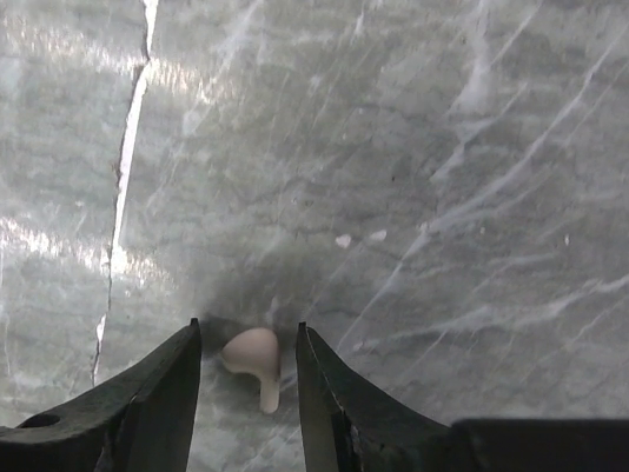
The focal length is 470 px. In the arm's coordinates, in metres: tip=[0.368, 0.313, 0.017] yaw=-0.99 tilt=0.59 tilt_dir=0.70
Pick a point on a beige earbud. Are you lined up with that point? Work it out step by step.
Beige earbud: at (252, 352)
Where the gripper would land: (246, 337)
Offset right in the image ≈ 0.002 m
Offset up in the image ≈ -0.004 m
Image right, in the arm's axes = (cos(yaw), sin(yaw)) = (cos(-0.99), sin(-0.99)) = (0.549, -0.836)
Image up, in the arm's axes = (-sin(yaw), cos(yaw)) = (0.836, 0.549)
Move = offset right × image right + offset up × image up = 0.002 × (0.549, -0.836) + (-0.004) × (0.836, 0.549) = (-0.002, -0.004) m
Target = tip + move = (0.368, 0.313) + (-0.002, -0.004) = (0.366, 0.309) m
Distance to move = √((-0.002)² + (-0.004)²) = 0.004 m
Lined up (within 0.02 m)? 0.004 < 0.02, so yes
